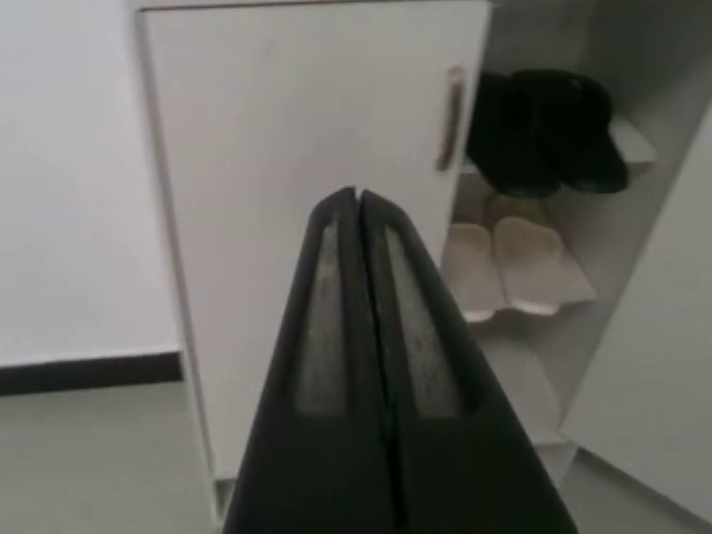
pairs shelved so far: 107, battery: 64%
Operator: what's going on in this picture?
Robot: a closed dark gripper is in front of a white cabinet with one door open, showing black slippers on an upper shelf and pale ones below.
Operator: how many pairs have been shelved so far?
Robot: 107 pairs
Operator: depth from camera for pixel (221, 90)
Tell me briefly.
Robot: The scene depth at pixel (221, 90) is 467 mm.
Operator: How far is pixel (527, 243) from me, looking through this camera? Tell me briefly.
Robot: The distance from the camera to pixel (527, 243) is 868 mm.
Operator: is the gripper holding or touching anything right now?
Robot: no, its fingers are closed together and don't seem to be holding anything.
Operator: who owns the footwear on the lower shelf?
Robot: can't tell from the photo
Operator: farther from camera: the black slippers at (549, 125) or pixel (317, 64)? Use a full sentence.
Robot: Of the black slippers at (549, 125) and pixel (317, 64), the one with the larger depth is the black slippers at (549, 125).
